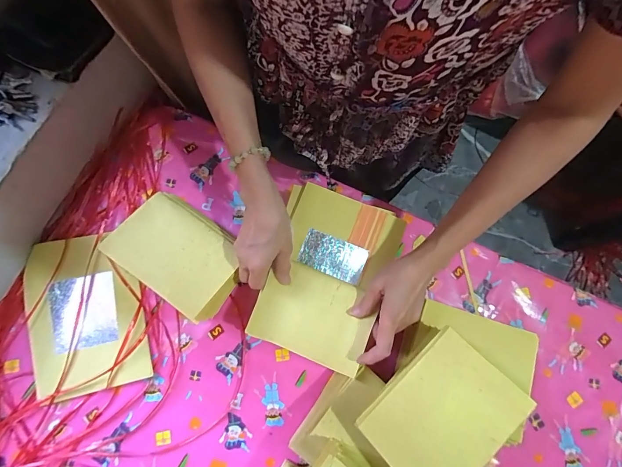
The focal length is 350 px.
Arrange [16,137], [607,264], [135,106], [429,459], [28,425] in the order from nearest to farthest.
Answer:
[429,459], [16,137], [28,425], [135,106], [607,264]

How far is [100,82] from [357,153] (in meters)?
0.404

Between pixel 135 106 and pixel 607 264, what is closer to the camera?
pixel 135 106

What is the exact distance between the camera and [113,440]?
0.511 metres

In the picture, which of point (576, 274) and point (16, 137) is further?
point (576, 274)

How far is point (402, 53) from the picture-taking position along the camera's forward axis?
0.262m

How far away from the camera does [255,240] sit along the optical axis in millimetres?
424

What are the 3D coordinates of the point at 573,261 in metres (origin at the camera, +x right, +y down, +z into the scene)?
(1.009, 0.107, 1.351)

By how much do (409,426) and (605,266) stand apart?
4.547 feet

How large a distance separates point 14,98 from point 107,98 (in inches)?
4.83

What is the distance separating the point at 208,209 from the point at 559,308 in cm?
59.6

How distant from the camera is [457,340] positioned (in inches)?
16.67

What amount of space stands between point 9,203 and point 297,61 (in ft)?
1.459

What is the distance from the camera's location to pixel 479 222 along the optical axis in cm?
39.6

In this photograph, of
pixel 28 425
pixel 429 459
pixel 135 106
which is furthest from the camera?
pixel 135 106

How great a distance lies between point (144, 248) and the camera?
1.575ft

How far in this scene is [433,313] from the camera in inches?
19.93

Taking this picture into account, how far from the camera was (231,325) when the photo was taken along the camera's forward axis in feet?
1.807

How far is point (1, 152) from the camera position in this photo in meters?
0.458

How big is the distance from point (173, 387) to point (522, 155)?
21.92 inches

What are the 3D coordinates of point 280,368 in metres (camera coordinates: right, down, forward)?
(-0.047, 0.207, 0.539)

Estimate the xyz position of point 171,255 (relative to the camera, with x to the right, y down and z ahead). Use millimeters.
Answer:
(-192, 30, 482)
